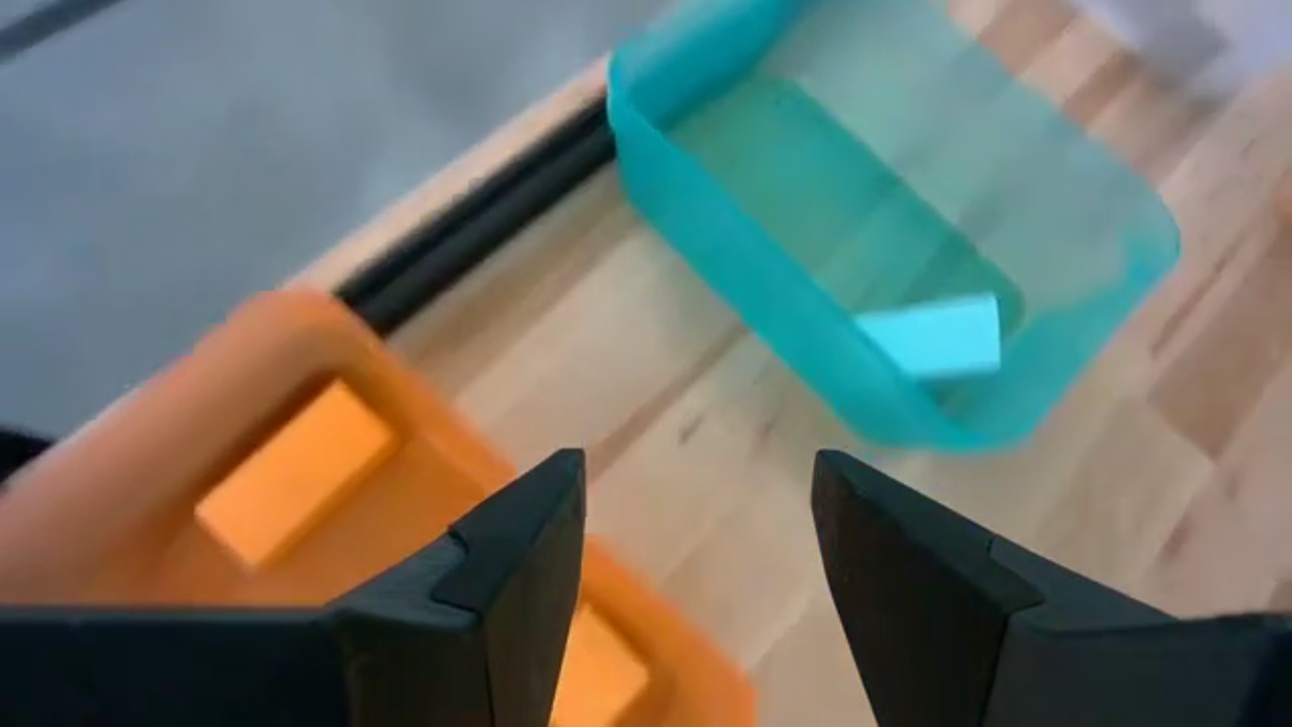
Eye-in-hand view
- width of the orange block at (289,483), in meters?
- 0.031 m
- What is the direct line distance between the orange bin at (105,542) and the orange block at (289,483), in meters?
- 0.056 m
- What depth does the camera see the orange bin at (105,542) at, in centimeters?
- 20.5 cm
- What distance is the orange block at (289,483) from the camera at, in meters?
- 0.217 m
